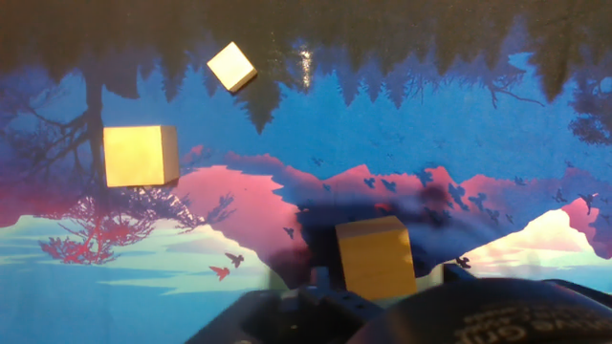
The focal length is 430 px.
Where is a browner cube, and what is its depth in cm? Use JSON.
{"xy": [376, 257], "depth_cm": 37.2}
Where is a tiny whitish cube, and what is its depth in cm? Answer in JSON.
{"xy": [231, 66], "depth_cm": 38.2}
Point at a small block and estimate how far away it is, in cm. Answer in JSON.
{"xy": [141, 156], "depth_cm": 36.9}
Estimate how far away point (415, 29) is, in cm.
40.9
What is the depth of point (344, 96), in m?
0.415
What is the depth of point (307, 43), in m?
0.410
